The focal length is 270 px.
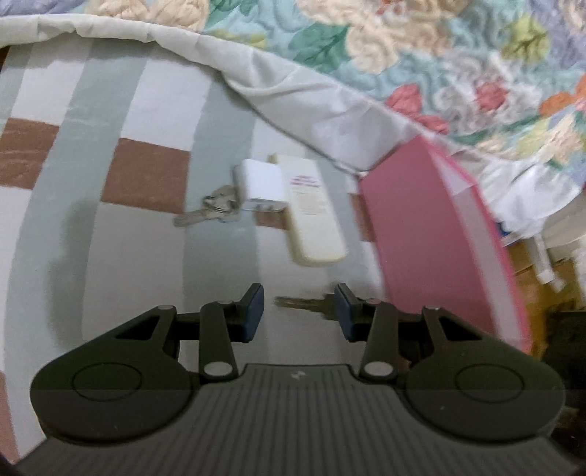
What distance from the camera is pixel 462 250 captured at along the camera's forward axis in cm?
22.6

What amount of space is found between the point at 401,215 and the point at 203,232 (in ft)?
0.70

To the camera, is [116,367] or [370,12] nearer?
[116,367]

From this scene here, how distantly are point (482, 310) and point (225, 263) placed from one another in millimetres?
230

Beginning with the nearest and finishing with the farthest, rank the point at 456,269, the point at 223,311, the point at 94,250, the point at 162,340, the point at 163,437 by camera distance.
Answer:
the point at 163,437 < the point at 162,340 < the point at 223,311 < the point at 94,250 < the point at 456,269

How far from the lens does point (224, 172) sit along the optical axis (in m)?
0.25

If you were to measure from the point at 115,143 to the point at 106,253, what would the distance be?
0.10 meters

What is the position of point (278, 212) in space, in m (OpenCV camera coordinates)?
(-0.017, -0.013, 0.266)

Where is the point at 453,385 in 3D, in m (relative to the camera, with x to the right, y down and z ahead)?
(0.037, 0.038, 0.049)

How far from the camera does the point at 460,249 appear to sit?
0.746 feet

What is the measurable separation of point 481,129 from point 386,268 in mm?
232

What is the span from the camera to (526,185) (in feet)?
1.52

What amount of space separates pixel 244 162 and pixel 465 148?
0.32 m

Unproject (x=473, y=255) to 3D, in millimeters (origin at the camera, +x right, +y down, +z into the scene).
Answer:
(166, 27, 215)

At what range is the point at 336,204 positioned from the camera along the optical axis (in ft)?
1.06

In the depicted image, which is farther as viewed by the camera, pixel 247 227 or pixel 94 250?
pixel 247 227

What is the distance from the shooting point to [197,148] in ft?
0.81

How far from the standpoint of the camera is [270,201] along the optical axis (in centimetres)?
24.0

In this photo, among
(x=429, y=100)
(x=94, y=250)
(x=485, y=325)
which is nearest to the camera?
(x=94, y=250)

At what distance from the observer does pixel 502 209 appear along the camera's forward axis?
1.620 feet

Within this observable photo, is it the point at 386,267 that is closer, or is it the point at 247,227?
the point at 247,227

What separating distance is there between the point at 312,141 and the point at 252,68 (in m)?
0.12

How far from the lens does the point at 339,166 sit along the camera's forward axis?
0.35 meters
